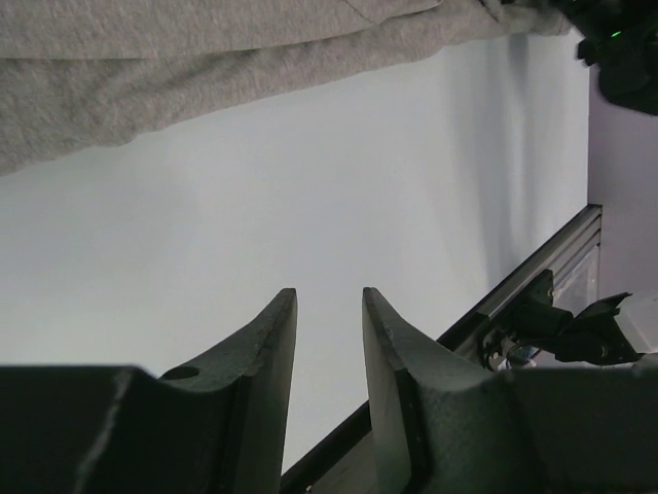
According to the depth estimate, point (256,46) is 0.25 m from the camera.
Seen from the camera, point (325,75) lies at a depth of 0.29 m.
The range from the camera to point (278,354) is 0.09 m.
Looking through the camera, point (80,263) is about 0.22 m away.
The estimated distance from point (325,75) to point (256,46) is 0.06 m.
